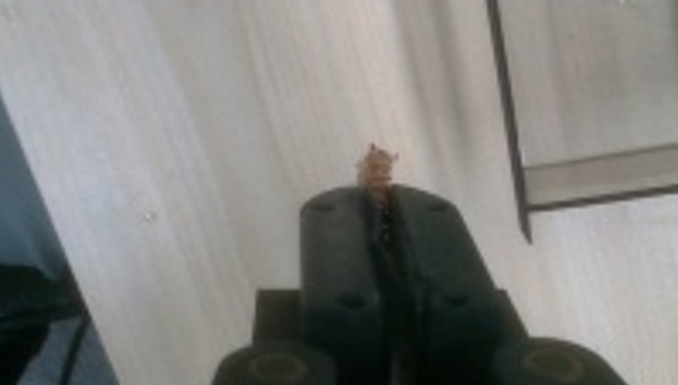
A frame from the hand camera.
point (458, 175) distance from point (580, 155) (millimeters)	33
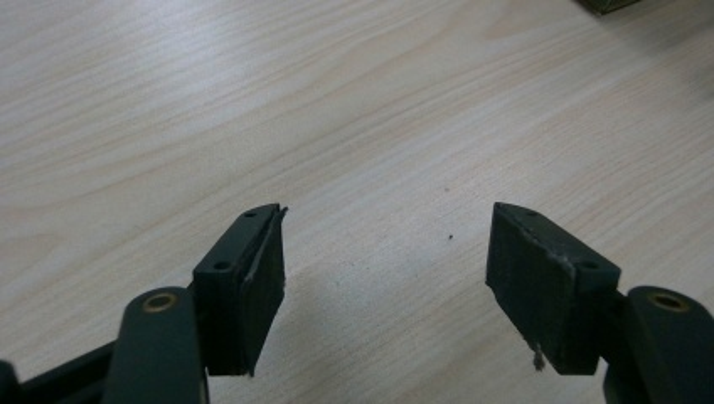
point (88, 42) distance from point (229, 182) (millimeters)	120
